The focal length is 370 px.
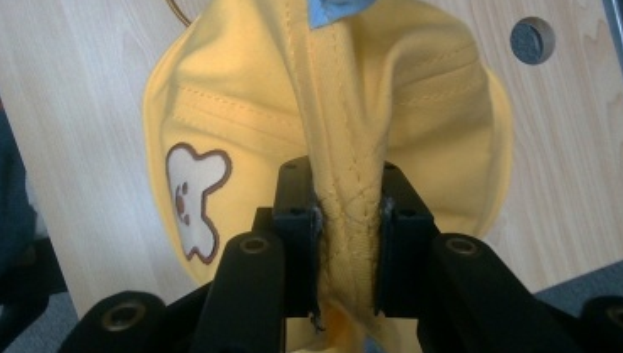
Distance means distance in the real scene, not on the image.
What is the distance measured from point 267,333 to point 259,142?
65 millimetres

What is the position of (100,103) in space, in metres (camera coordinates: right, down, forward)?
(-0.199, -0.069, 0.338)

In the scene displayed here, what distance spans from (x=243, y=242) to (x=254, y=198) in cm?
3.3

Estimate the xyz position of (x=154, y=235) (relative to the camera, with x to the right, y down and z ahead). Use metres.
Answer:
(-0.151, 0.057, 0.347)

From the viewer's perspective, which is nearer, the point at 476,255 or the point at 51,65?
the point at 476,255

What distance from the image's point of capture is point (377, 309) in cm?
8.5

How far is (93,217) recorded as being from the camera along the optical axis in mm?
341

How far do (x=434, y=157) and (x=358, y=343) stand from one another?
0.07 metres

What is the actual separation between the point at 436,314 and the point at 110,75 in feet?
1.19

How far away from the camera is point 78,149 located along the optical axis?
337 millimetres

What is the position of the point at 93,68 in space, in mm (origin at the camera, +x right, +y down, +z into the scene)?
(-205, -102, 336)

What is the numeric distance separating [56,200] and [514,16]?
490mm

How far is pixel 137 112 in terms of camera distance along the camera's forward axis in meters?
0.34

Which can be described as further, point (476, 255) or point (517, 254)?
point (517, 254)

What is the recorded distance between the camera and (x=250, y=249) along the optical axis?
0.238 feet

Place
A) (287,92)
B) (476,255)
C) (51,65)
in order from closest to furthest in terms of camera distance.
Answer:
1. (476,255)
2. (287,92)
3. (51,65)

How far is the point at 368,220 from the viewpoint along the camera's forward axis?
8.3 centimetres

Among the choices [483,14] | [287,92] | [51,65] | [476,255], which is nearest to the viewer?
[476,255]

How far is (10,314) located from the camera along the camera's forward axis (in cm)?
51.1

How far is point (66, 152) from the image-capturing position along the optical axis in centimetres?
33.6

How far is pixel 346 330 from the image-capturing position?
0.09m

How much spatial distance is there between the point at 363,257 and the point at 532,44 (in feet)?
1.32

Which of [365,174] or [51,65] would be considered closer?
[365,174]
